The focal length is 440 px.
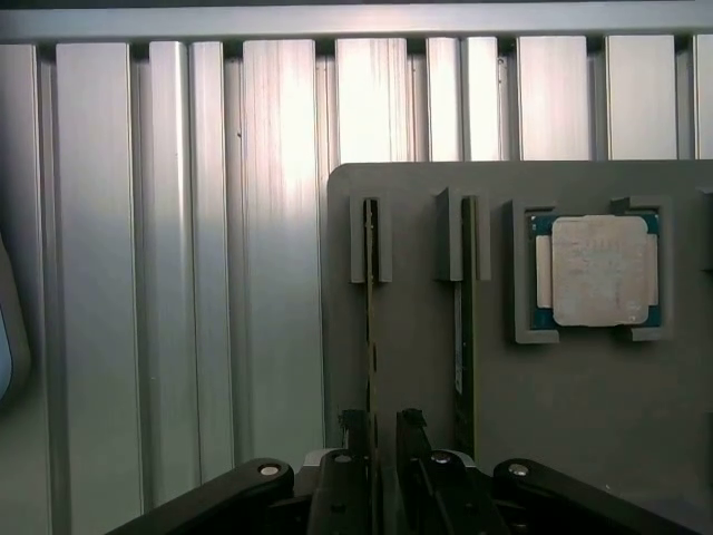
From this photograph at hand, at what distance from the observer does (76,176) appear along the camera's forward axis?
0.610 feet

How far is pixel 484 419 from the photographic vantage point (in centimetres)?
18.3

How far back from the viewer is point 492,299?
0.597 ft

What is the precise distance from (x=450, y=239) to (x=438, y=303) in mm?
33

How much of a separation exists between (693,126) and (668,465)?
148mm

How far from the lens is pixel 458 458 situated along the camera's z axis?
10.5 cm

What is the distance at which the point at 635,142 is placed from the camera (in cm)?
19.1

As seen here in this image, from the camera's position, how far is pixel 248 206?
188 millimetres

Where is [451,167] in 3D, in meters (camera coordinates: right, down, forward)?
(0.040, -0.044, 0.184)

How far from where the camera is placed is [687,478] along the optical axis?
0.607 feet

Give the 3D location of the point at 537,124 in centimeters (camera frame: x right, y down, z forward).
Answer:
(8.0, -6.5, 19.0)

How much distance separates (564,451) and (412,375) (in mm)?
72

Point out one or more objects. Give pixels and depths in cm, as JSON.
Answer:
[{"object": "square processor chip", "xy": [602, 270], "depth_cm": 17.0}, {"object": "ram", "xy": [371, 324], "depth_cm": 17.1}, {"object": "grey holder", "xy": [422, 368], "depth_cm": 18.2}]

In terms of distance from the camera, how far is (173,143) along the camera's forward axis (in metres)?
0.188

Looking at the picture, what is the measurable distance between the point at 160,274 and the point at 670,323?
0.690 feet
